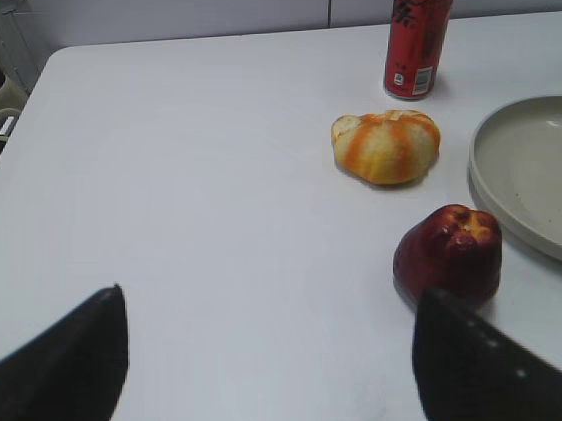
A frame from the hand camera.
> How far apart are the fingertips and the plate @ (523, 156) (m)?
0.431 m
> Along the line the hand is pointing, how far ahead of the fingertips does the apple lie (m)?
0.190 m
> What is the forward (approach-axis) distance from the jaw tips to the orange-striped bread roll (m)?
0.318 m
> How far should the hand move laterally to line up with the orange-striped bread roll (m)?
right by 0.112 m
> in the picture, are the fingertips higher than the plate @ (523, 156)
no
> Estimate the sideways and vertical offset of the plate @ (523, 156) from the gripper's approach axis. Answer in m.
right by 0.245 m, then down by 0.063 m
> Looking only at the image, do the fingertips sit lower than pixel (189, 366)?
no
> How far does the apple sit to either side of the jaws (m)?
right by 0.125 m
